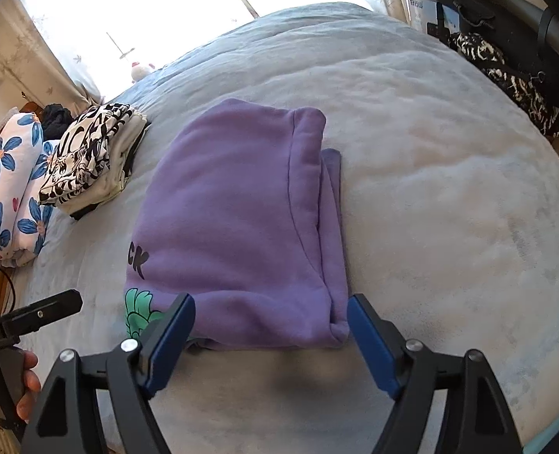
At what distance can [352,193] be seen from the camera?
27.1 cm

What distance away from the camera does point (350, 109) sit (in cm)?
34.2

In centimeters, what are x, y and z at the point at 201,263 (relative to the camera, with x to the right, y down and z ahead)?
(-6.4, 3.0, 19.0)

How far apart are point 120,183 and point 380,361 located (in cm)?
58.1

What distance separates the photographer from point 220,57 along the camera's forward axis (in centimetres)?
63.2

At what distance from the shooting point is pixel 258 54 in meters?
0.552

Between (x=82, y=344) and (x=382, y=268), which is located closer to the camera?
(x=382, y=268)

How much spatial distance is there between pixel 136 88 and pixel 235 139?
106.6cm

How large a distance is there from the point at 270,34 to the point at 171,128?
0.495m

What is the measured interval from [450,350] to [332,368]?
11.3 cm

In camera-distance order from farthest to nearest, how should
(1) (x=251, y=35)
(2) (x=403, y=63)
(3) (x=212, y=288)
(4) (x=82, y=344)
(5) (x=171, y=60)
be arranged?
(5) (x=171, y=60)
(1) (x=251, y=35)
(2) (x=403, y=63)
(4) (x=82, y=344)
(3) (x=212, y=288)

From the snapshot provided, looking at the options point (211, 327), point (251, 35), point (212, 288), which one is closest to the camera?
point (211, 327)

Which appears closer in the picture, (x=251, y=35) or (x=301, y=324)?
(x=301, y=324)

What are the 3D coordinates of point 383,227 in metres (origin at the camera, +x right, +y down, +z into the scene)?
(0.110, 0.000, 0.236)

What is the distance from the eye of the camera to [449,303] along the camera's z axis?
6.86 inches

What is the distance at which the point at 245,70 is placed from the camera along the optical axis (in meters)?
0.523

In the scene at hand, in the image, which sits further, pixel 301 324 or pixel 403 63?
pixel 403 63

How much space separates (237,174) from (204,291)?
11.3 centimetres

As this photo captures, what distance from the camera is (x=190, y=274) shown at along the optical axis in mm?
186

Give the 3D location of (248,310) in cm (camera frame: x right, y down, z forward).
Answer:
(-2.3, 6.1, 16.6)

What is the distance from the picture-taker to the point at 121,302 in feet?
0.978

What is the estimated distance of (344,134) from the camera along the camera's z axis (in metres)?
0.320

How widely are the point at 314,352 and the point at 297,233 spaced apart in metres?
0.111
